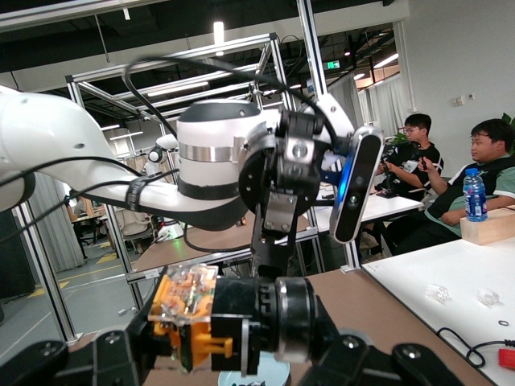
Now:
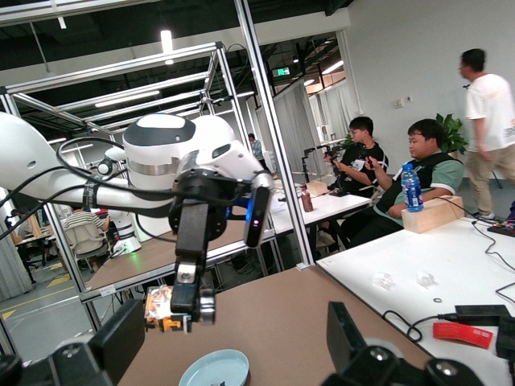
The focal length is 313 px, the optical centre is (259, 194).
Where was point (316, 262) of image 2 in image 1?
[362, 266]
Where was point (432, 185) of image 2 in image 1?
[496, 192]
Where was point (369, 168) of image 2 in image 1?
[422, 169]
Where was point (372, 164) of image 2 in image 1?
[426, 165]
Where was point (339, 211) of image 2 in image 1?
[386, 214]
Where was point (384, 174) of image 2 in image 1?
[438, 176]
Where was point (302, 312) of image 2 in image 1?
[346, 318]
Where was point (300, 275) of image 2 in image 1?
[344, 278]
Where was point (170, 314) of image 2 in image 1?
moved
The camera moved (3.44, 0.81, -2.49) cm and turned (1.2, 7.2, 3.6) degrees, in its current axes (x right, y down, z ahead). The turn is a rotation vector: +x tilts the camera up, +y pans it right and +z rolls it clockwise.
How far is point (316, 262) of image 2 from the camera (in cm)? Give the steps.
Match in image 1: (362, 266)
Lens distortion: small
Without the rotation = (362, 266) rotated by (-1.2, -7.2, -3.6) degrees = (325, 265)
Parallax in x = 325 − 316 = 9 px, too small to triangulate
Depth by eye ≈ 137.0 cm
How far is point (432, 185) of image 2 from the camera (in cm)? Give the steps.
Match in image 1: (496, 192)
Lens distortion: small
Without the rotation = (496, 192) rotated by (-1.2, -7.2, -3.6) degrees = (439, 186)
Parallax in x = 439 − 432 = 7 px, too small to triangulate
Depth by eye ≈ 202.2 cm
